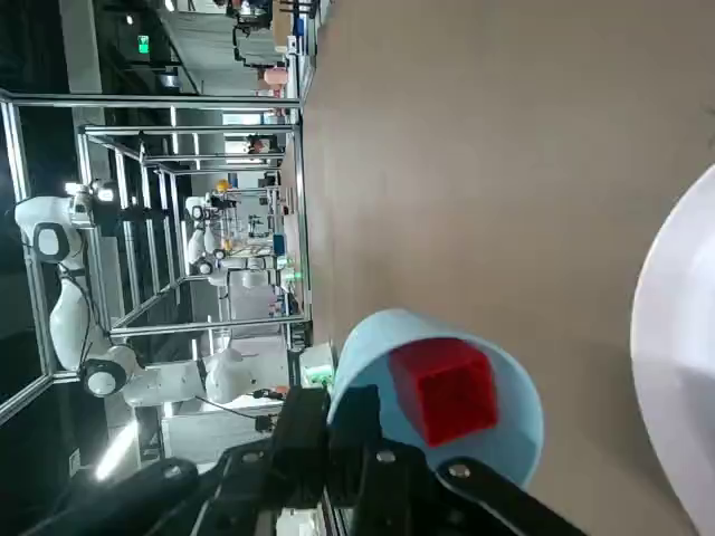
Out of the point at (x=289, y=20) and the point at (x=144, y=444), the one further from the camera is the point at (x=144, y=444).
The actual distance between the point at (x=298, y=433) and the point at (x=201, y=24) is close to 6815 millimeters.
The distance separating the point at (x=289, y=20) and the point at (x=416, y=80) is roughly 1939 millimeters.
Of the two, the point at (x=344, y=227) and the point at (x=201, y=24), the one nearest the camera is the point at (x=344, y=227).
The distance from the point at (x=480, y=227) to the point at (x=144, y=444) is 5883 millimeters.
